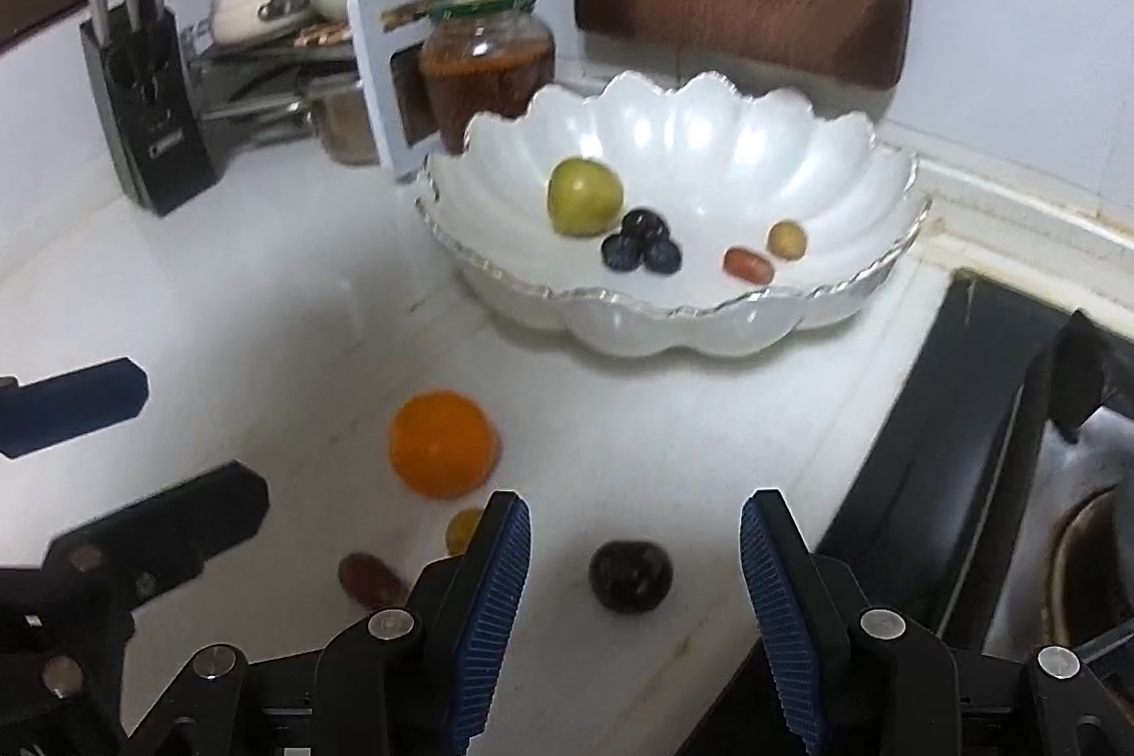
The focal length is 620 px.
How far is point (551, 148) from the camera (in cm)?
41.9
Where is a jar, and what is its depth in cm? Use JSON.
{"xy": [488, 54], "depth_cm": 39.1}
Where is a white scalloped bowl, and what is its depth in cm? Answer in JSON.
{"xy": [723, 163], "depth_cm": 43.3}
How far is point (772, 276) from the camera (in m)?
0.333
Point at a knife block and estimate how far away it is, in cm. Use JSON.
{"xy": [137, 73], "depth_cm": 40.3}
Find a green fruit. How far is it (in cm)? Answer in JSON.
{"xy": [584, 191], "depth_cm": 35.4}
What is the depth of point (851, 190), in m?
0.371
